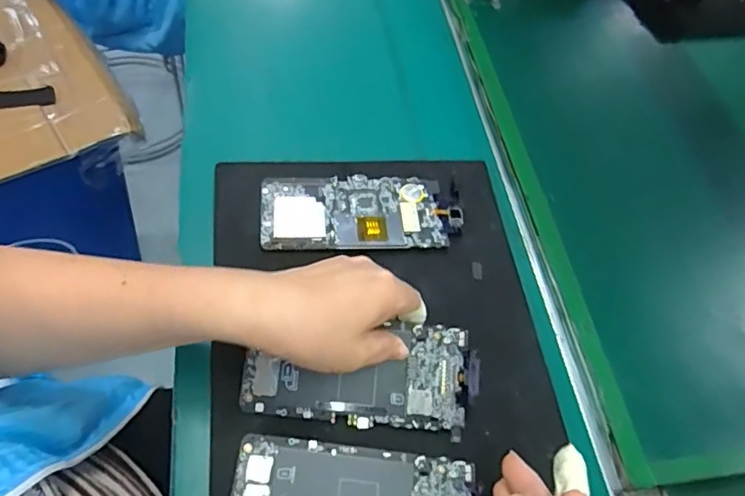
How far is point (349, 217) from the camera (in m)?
0.484
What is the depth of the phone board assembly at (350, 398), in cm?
39.5
